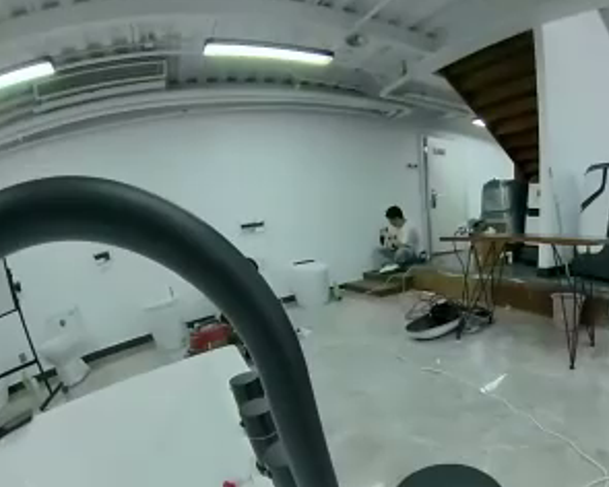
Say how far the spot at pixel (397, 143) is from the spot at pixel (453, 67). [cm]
171 centimeters

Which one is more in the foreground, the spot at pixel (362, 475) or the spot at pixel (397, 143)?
the spot at pixel (362, 475)

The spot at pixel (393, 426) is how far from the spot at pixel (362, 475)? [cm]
33 centimeters

